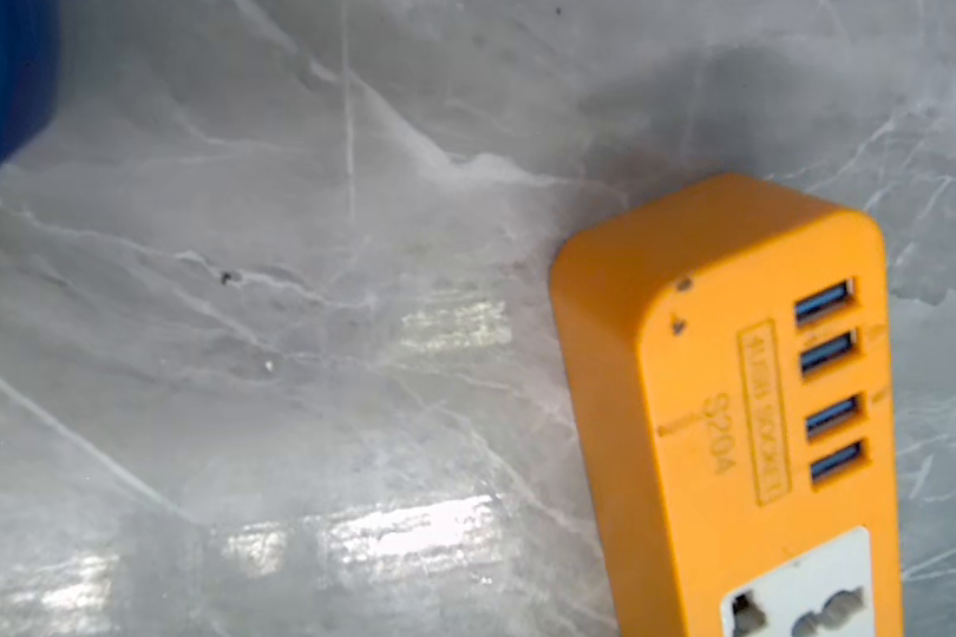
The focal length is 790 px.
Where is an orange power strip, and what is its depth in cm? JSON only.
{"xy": [719, 299], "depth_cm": 13.0}
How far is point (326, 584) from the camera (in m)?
0.16
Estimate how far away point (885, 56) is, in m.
0.16
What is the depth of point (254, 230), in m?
0.14
